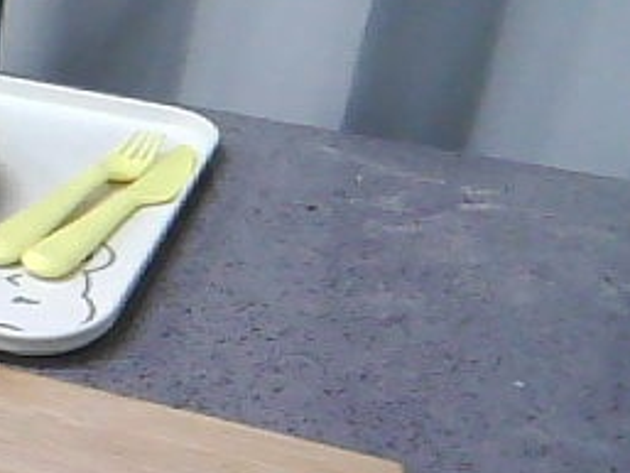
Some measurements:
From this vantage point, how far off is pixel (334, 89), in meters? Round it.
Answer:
It's roughly 0.73 m from the lens.
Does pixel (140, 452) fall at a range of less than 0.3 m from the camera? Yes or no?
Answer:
No
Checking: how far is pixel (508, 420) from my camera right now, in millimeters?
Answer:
467 mm or so.
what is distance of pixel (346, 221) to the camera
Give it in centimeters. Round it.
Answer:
It's 61 cm away.
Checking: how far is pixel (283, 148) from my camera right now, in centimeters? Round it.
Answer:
About 68 cm.
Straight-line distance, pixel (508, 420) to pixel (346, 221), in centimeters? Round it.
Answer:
Around 17 cm, point to point.
